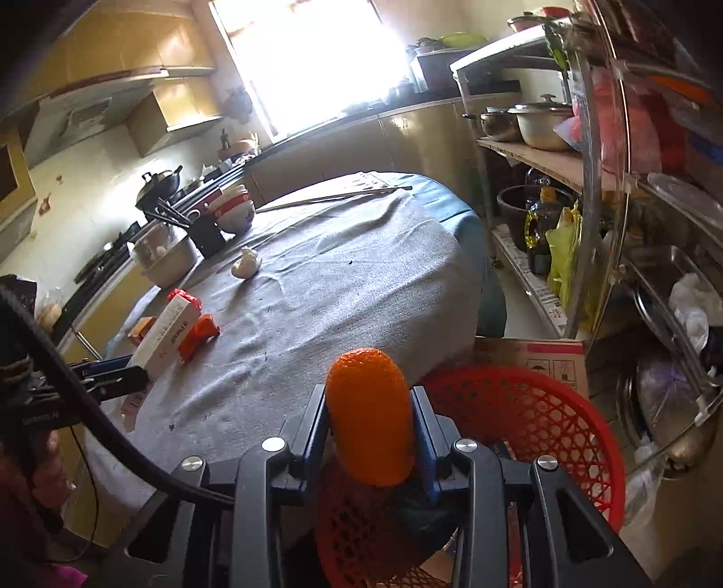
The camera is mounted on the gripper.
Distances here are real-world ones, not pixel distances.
What is the Euclidean distance between the spot at pixel (164,425) and the spot at pixel (190,248)?
=> 544 millimetres
Which has more distance from the camera: the spot at pixel (190,248) or the spot at pixel (350,521)?
=> The spot at pixel (190,248)
Which sits further from the lens, the spot at pixel (164,425) or the spot at pixel (393,93)?
=> The spot at pixel (393,93)
Would you say the spot at pixel (254,471) lies more than 100 millimetres from where the camera is? (yes/no)
=> No
Camera-to-spot at pixel (429,527) range?
=> 195 millimetres
What's the distance from my viewpoint to the spot at pixel (233,415)?
=> 215 millimetres
Please estimate how far the spot at pixel (350,521) lies from the spot at pixel (233,415).
=> 135 millimetres
Next, the distance between the spot at pixel (254,471) and the spot at pixel (429,527).
=> 216 millimetres
